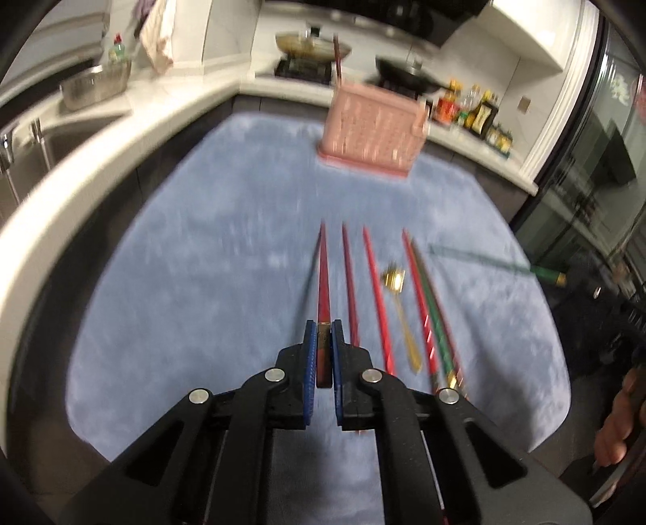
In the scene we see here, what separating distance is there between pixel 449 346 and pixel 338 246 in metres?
0.174

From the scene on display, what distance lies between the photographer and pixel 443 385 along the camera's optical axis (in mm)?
209

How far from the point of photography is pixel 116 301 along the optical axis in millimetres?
179

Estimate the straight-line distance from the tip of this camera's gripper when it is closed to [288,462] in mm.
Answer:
120

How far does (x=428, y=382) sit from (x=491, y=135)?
1.398 metres

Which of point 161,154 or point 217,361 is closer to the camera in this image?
point 217,361

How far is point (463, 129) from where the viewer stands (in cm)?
101.5

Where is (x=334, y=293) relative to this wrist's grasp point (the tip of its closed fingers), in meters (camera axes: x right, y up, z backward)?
(0.012, 0.003, -0.119)

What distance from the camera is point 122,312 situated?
0.175m

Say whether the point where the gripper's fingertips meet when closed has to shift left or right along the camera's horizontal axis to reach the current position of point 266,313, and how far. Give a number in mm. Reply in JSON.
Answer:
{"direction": "left", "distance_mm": 52}

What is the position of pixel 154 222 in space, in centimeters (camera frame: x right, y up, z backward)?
(-20.6, 4.8, -25.0)

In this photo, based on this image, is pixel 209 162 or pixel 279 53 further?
pixel 279 53

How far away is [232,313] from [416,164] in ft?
1.728

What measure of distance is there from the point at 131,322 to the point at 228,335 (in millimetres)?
98

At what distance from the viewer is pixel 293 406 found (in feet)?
0.208

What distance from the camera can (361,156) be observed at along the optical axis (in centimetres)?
41.7

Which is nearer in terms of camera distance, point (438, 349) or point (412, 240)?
point (438, 349)

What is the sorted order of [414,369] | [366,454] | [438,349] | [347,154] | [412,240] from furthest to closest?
[347,154]
[412,240]
[438,349]
[414,369]
[366,454]

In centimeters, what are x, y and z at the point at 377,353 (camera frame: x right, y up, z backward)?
(5.0, -8.6, -21.8)

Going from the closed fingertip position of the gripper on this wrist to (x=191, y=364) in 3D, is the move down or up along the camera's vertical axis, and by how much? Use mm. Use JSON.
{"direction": "down", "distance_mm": 49}

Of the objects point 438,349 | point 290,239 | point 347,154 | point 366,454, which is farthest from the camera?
point 347,154

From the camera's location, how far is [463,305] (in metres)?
0.283

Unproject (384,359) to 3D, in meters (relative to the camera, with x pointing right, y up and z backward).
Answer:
(0.057, -0.091, -0.216)

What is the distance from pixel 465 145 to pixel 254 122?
735 millimetres

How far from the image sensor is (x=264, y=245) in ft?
0.880

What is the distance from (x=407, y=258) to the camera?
31.0cm

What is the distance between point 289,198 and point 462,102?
135.9 cm
